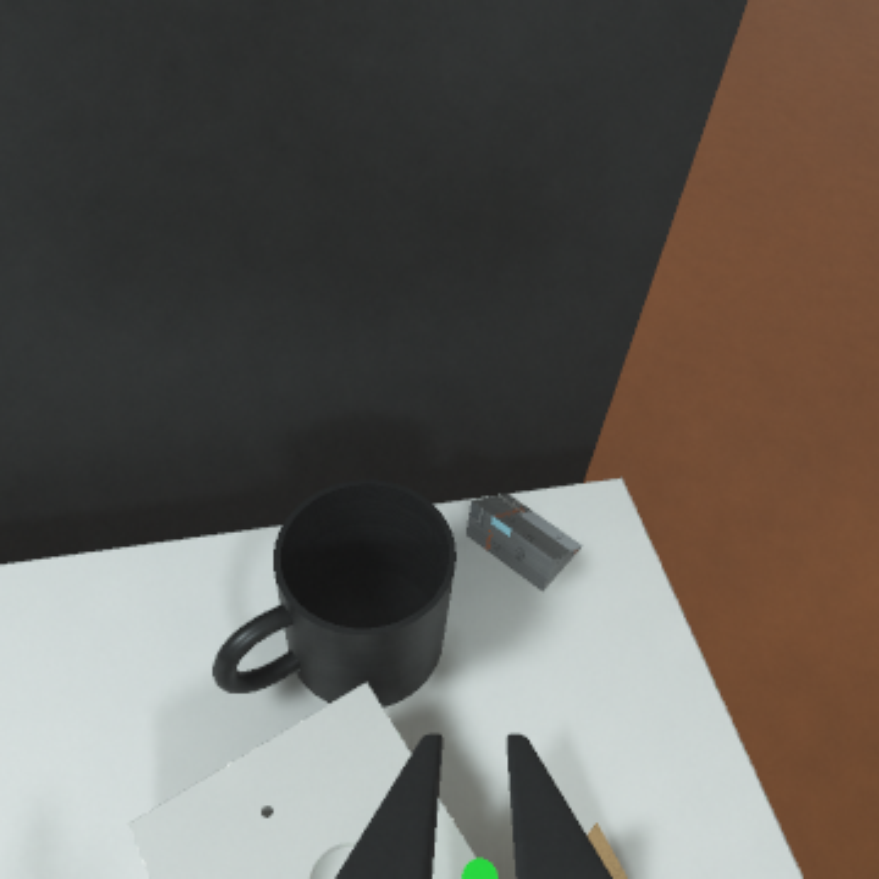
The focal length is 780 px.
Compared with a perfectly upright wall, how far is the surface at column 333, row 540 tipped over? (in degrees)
0
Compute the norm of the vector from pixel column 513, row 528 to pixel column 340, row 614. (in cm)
10.1
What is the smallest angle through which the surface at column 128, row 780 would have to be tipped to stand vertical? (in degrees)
90
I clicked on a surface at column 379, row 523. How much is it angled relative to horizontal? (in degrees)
90
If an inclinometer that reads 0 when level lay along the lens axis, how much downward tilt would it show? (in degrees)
49
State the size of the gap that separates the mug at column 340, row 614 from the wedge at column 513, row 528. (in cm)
4.3
